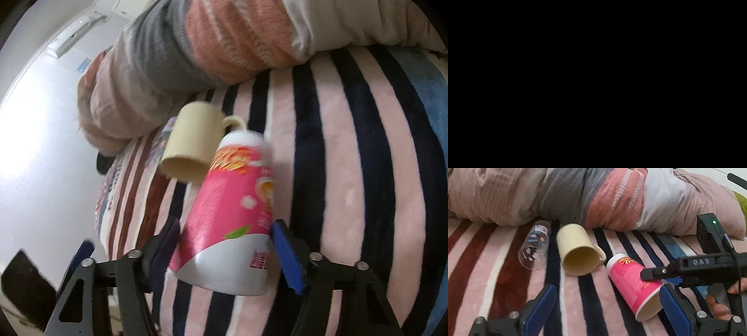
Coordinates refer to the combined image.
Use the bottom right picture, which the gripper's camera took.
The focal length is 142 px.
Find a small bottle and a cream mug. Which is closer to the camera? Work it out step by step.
Small bottle: at (535, 247), depth ≈ 26.1 cm
Cream mug: at (578, 254), depth ≈ 31.1 cm
Depths: 26.1 < 31.1
Closer: small bottle
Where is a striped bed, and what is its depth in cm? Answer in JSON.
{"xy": [493, 286], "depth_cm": 20.1}
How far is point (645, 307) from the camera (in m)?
0.200
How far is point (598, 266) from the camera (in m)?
0.322
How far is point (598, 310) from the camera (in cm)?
23.0
